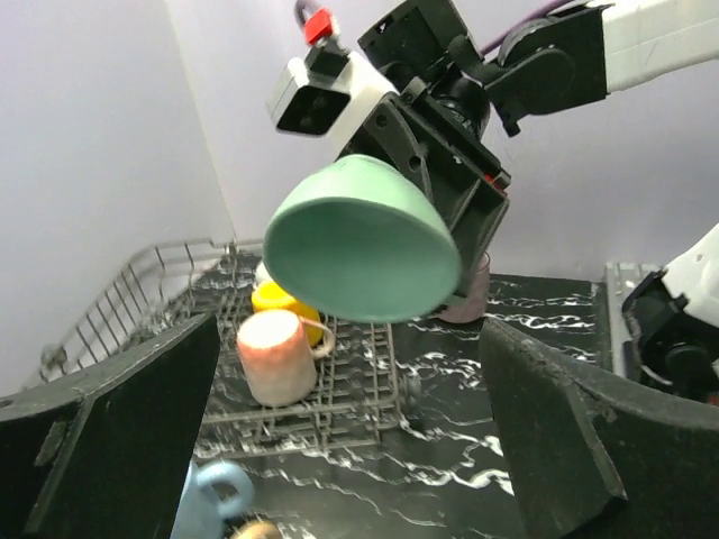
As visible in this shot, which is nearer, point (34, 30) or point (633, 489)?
point (633, 489)

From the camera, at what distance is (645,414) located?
0.069m

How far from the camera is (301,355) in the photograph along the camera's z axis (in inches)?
20.89

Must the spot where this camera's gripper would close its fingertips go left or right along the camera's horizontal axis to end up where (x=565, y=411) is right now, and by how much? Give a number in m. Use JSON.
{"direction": "right", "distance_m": 0.045}

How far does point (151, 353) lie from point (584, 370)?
0.102 meters

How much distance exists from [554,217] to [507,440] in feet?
2.105

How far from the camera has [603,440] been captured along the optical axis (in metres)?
0.074

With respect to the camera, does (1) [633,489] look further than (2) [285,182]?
No

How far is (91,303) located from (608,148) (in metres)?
0.811

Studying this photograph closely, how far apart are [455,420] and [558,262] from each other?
0.362 metres

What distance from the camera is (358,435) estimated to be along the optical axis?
0.499 meters

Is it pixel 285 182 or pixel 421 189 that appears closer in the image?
pixel 421 189

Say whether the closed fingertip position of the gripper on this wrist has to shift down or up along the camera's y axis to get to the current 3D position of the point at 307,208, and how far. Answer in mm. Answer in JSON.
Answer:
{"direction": "up", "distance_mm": 49}

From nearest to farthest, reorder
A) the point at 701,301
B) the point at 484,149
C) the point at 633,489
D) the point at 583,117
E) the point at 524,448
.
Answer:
1. the point at 633,489
2. the point at 524,448
3. the point at 484,149
4. the point at 701,301
5. the point at 583,117

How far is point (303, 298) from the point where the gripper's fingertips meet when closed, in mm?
88

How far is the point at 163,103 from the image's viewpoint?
2.624 ft

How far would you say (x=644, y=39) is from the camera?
10.84 inches

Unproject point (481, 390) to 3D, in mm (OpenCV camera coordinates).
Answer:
(156, 141, 527)

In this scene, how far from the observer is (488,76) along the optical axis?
30.2 centimetres

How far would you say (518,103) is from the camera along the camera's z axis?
305 mm

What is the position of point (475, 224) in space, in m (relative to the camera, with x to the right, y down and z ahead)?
(0.074, -0.029, 0.263)

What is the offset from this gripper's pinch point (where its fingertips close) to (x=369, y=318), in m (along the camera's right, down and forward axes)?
(0.011, 0.006, 0.092)

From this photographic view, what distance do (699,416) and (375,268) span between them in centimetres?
17.7

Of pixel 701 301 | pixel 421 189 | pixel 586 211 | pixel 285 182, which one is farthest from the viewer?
pixel 285 182

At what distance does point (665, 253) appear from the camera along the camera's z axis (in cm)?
65.5

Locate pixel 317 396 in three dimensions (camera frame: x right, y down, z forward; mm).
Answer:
(-43, 157, 556)

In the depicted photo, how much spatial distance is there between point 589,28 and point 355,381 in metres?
0.443
